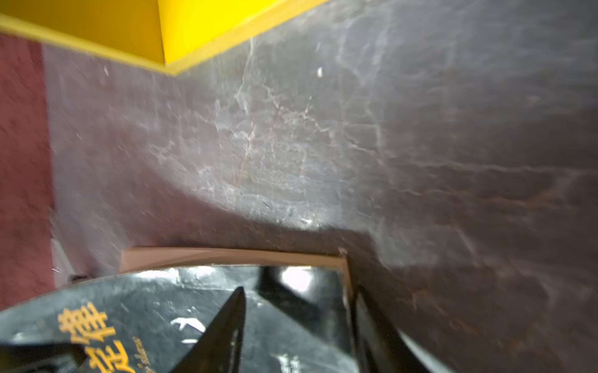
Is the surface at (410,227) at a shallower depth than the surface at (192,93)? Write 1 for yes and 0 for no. 1
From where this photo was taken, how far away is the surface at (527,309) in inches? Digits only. 2.7
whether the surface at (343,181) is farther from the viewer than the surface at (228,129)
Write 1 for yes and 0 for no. 0
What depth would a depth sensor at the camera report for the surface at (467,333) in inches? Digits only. 3.1
